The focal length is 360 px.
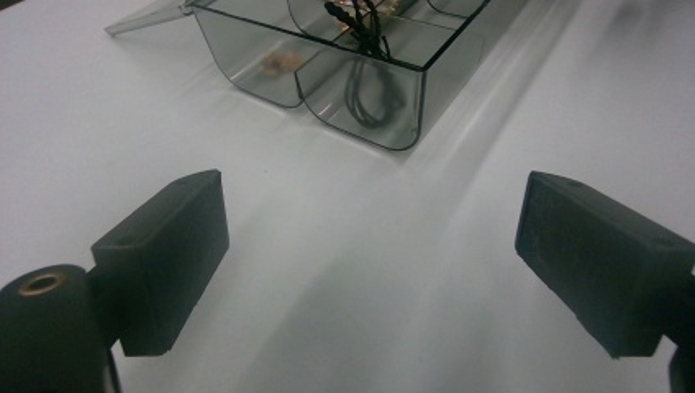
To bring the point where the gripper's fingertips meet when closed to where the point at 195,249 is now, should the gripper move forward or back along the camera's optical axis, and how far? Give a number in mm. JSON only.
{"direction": "back", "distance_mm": 30}

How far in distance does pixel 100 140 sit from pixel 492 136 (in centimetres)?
19.2

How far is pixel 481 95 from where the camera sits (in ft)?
0.57

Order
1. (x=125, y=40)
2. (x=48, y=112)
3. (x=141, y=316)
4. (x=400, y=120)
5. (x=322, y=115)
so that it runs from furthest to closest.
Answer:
(x=125, y=40)
(x=48, y=112)
(x=322, y=115)
(x=400, y=120)
(x=141, y=316)

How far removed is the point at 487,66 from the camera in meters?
0.19

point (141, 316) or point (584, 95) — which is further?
point (584, 95)

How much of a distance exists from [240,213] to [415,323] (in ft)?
0.26

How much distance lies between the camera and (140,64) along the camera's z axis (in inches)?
8.82

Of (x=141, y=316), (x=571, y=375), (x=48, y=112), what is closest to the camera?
(x=141, y=316)

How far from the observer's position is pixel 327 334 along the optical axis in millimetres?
111

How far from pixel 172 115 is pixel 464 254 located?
0.16m

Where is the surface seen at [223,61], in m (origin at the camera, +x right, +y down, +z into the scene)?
(-0.064, -0.070, 0.182)

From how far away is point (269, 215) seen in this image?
14.2 cm

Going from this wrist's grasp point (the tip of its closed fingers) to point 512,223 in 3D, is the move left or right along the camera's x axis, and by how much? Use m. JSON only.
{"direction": "right", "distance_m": 0.050}

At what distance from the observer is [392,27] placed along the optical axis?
215 millimetres

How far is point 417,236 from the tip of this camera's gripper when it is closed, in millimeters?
27

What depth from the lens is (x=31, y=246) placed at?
14.3 centimetres

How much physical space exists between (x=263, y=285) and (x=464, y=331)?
67 mm

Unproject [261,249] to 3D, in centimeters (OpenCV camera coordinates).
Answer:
(-3.2, 2.0, 13.2)

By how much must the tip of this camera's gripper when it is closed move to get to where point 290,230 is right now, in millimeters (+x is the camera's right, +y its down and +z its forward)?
(-32, 11, 25)

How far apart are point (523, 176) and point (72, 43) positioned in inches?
12.01

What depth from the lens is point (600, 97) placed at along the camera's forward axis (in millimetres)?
166

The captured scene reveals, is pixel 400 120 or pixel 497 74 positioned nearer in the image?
pixel 400 120

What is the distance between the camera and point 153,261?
0.07 metres

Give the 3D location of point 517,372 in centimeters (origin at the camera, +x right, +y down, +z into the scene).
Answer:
(4.8, 5.0, 9.9)

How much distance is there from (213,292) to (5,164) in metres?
0.14

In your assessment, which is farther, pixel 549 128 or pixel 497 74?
pixel 497 74
